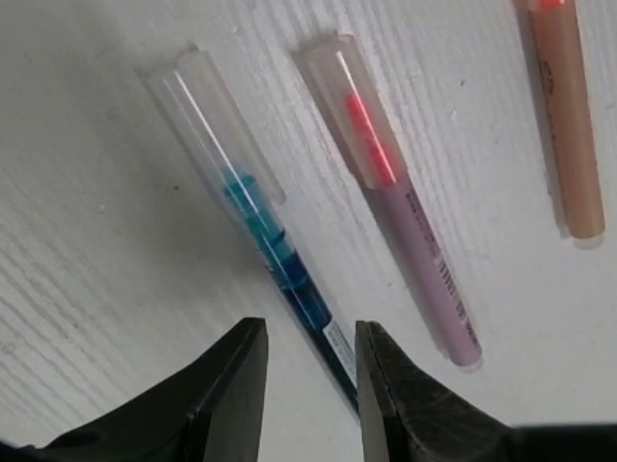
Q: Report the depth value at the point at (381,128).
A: 14.5 centimeters from the camera.
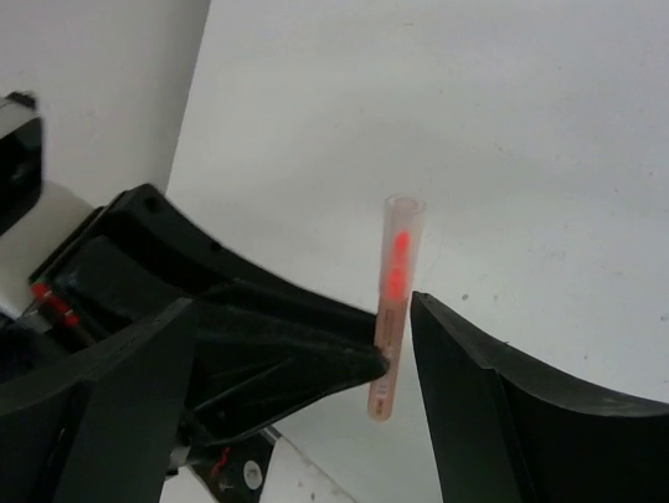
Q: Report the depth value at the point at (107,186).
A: 72.6 centimeters from the camera.
